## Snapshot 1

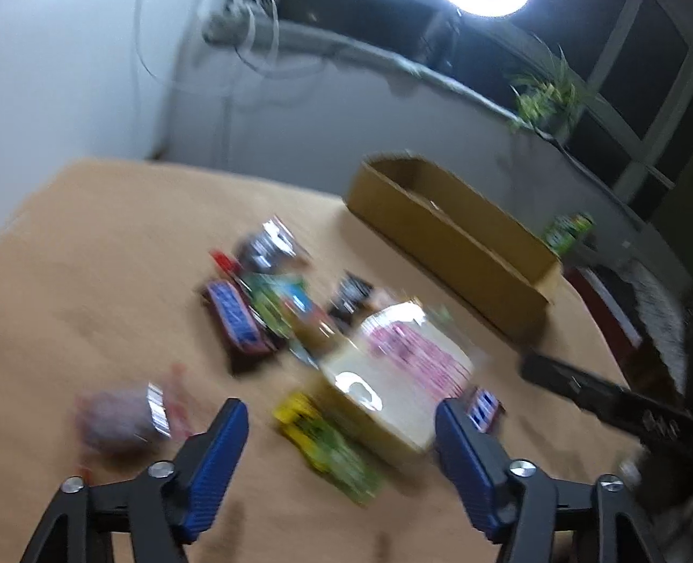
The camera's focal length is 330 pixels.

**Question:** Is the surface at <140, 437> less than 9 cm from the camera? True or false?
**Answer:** False.

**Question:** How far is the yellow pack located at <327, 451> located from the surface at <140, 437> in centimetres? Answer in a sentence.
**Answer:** The estimated distance from the surface at <140, 437> to the yellow pack located at <327, 451> is 10.1 cm.

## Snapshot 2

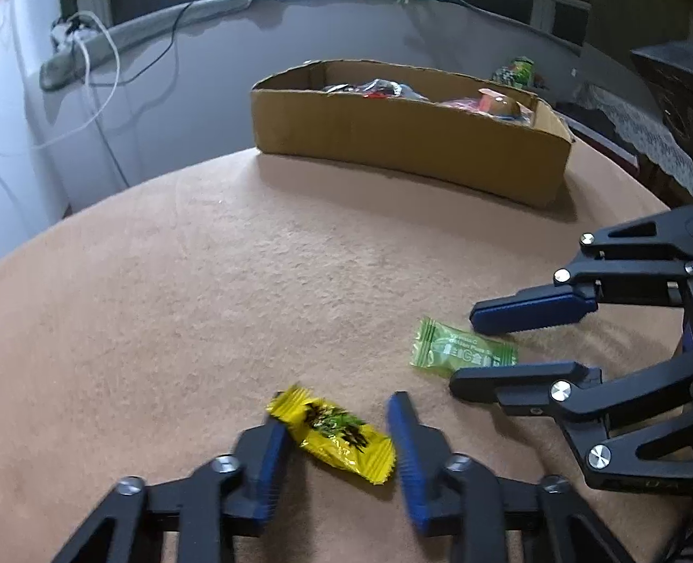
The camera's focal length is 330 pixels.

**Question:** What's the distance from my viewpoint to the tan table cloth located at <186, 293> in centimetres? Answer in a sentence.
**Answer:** The distance between the lens and the tan table cloth located at <186, 293> is 16.3 cm.

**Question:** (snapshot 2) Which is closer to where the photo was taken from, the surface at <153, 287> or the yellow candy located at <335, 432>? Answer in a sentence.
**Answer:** Of the surface at <153, 287> and the yellow candy located at <335, 432>, nearest the camera position is the yellow candy located at <335, 432>.

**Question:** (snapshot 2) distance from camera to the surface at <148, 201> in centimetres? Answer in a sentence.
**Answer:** The camera is separated from the surface at <148, 201> by 22.9 cm.

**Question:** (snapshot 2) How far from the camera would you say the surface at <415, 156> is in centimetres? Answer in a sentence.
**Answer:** The surface at <415, 156> has a depth from the camera of 23.2 cm.

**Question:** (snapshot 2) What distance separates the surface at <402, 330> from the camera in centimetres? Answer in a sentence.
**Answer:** Along the camera's viewing axis, the surface at <402, 330> is 15.0 cm out.

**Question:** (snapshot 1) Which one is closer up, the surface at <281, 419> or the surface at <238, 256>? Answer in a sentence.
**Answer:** Weighing the surface at <281, 419> against the surface at <238, 256> for camera distance, the nearer is the surface at <281, 419>.

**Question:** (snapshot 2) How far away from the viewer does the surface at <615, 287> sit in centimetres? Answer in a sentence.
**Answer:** Measured from the camera, the surface at <615, 287> is 10.4 cm away.

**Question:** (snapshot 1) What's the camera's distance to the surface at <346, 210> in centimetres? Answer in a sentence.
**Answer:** The camera sees the surface at <346, 210> at a depth of 38.3 cm.

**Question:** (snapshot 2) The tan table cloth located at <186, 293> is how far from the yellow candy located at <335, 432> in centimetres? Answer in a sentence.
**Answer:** The distance from the yellow candy located at <335, 432> to the tan table cloth located at <186, 293> is 11.1 cm.

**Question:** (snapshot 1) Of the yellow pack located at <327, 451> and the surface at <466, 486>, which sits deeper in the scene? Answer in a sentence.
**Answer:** Between the yellow pack located at <327, 451> and the surface at <466, 486>, the one lying at greater depth is the yellow pack located at <327, 451>.

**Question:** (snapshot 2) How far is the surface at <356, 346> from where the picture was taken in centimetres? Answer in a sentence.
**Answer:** From the lens, the surface at <356, 346> is about 14.3 cm away.

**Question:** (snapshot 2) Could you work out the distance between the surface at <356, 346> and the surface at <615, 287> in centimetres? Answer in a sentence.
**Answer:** distance from the surface at <356, 346> to the surface at <615, 287> is roughly 11.8 cm

